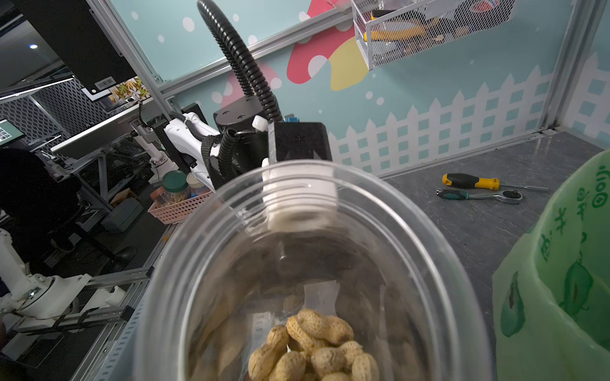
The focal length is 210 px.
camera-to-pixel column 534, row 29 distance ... 504 mm
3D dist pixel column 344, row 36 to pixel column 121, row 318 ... 889 mm
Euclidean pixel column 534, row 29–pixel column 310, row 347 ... 808 mm
